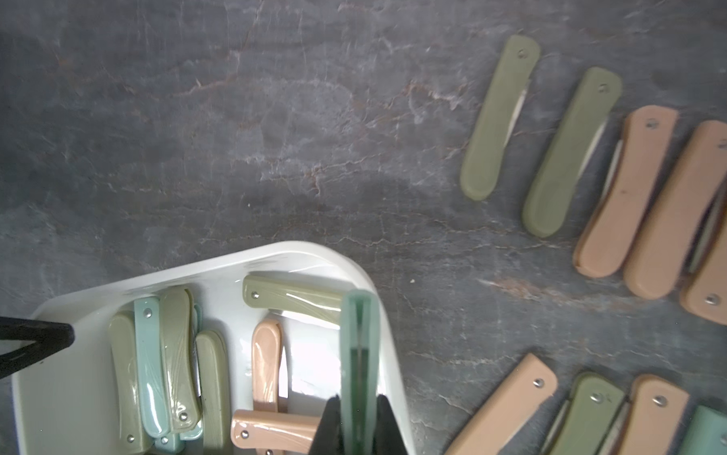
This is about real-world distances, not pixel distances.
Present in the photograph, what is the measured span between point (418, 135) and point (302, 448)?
0.703 feet

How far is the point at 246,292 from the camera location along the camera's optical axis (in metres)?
0.184

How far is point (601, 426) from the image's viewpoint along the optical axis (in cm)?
16.5

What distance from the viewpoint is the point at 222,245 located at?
21.8 centimetres

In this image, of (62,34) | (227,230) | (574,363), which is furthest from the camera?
(62,34)

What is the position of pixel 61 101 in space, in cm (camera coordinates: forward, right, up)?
(24.7, -28.7, 11.1)

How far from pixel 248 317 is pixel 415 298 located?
125mm

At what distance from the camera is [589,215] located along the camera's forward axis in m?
0.175

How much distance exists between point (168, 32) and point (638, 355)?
0.413 m

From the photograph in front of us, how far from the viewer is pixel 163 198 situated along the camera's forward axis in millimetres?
228

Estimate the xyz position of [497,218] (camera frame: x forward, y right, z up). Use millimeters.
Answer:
(184, 90, 6)

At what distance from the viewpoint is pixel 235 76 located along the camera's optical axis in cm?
21.7

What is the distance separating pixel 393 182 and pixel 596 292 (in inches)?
5.65

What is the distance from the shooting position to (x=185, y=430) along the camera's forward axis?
0.195 m

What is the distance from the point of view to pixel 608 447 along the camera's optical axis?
0.166m

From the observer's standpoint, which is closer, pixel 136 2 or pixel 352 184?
pixel 352 184

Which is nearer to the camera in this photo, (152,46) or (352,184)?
(352,184)
